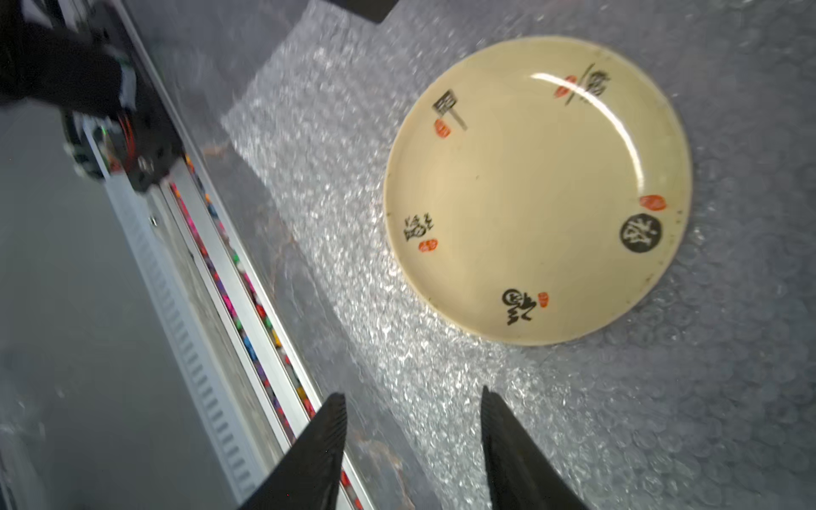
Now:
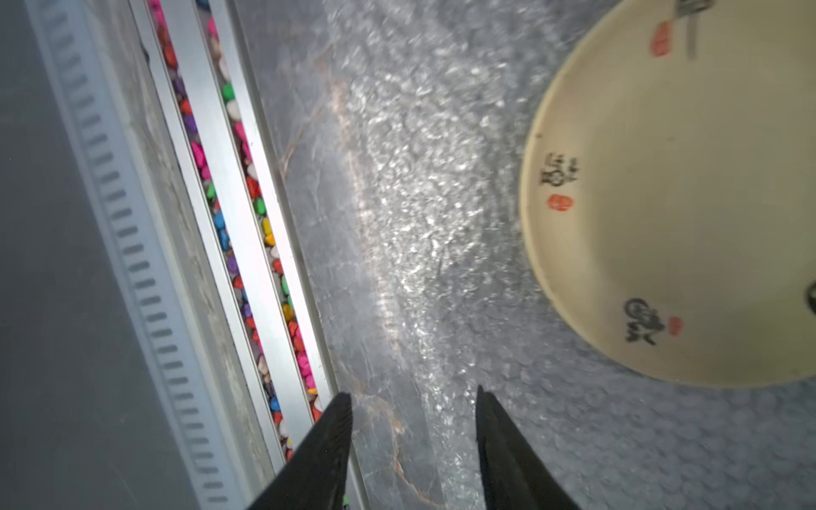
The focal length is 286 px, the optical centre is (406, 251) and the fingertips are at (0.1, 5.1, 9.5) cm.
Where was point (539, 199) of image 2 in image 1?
[410, 249]
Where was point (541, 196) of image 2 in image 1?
[411, 247]
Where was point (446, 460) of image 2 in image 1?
[438, 479]
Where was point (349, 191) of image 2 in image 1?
[312, 290]
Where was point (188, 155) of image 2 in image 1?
[222, 305]
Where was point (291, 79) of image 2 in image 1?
[264, 236]
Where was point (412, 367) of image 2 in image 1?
[388, 405]
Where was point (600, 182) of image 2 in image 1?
[449, 221]
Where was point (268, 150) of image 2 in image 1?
[262, 283]
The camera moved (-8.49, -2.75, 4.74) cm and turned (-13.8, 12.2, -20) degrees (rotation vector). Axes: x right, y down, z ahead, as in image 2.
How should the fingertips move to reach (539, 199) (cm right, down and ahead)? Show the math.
Same point in image 1: (410, 249)
Lens distortion: small
Without the rotation = (410, 249) rotated by (13.8, -12.2, 20) degrees = (361, 170)
Shift in x = 361 − 539 = -178 px
Pixels from centre = 361 − 406 = -45 px
Depth = (focal length × move right − pixels from centre × move ahead) ÷ shift = (286 × (-8.49) − (-45) × 4.74) ÷ (-178) = (-2428.14 − (-213.3)) ÷ (-178) = -2214.84 ÷ (-178) = 12.4 cm
Right of the camera ≈ 5.8 cm
Down from the camera ≈ -2.1 cm
Offset = (right, down, depth) − fingertips = (5.8, -2.1, 12.4) − (0.1, 5.1, 9.5) = (5.7, -7.2, 2.9) cm
Is that point where the fingertips would close? no
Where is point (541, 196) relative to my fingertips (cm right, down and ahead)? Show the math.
Same point in image 1: (411, 247)
Lens distortion: small
Without the rotation = (411, 247) rotated by (13.8, -12.2, 20) degrees = (363, 168)
Shift in x = 363 − 541 = -178 px
Pixels from centre = 363 − 406 = -43 px
Depth = (focal length × move right − pixels from centre × move ahead) ÷ shift = (286 × (-8.49) − (-43) × 4.74) ÷ (-178) = (-2428.14 − (-203.82)) ÷ (-178) = -2224.32 ÷ (-178) = 12.5 cm
Right of the camera = (x − centre x) × depth ÷ focal length = (541 − 406) × 12.5 ÷ 286 = 5.9 cm
Down from the camera = (y − centre y) × depth ÷ focal length = (196 − 251) × 12.5 ÷ 286 = -2.4 cm
Offset = (right, down, depth) − fingertips = (5.9, -2.4, 12.5) − (0.1, 5.1, 9.5) = (5.8, -7.5, 3.0) cm
Is that point where the fingertips would close? no
